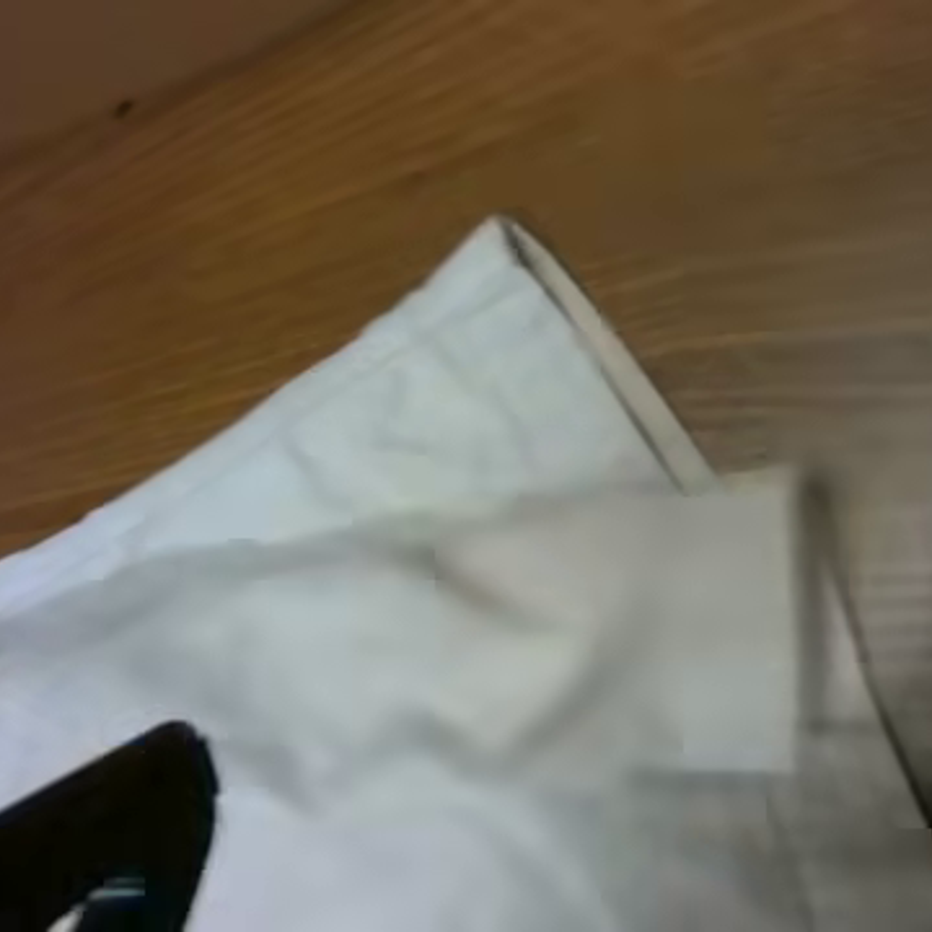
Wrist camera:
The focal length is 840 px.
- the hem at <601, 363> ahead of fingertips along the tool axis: 0.142 m
